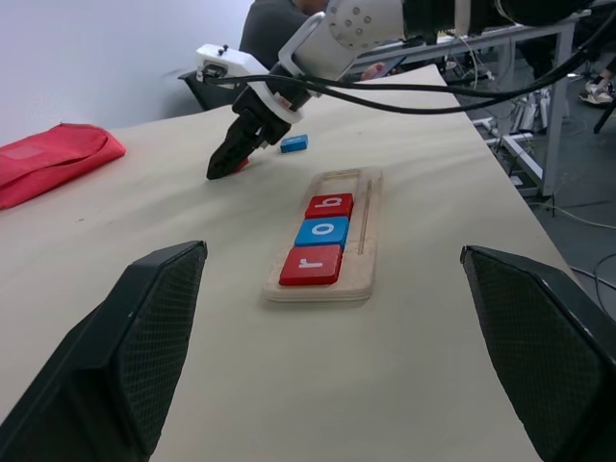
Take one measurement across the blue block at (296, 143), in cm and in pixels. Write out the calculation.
Physical size ≈ 3.4 cm
Endpoints: (279, 147), (307, 141)
Size in the image = √((307 − 279)² + (147 − 141)²) = 29 px
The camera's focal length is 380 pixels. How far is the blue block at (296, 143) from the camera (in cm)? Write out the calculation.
Distance from the camera = focal length × physical size / size in the image = 380 × 3.4 / 29 = 44.6 cm
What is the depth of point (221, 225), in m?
0.319
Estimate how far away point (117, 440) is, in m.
0.061
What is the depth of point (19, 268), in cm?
33.9
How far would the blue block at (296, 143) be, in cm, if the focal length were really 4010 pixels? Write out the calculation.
Distance from the camera = focal length × physical size / size in the image = 4010 × 3.4 / 29 = 470.1 cm
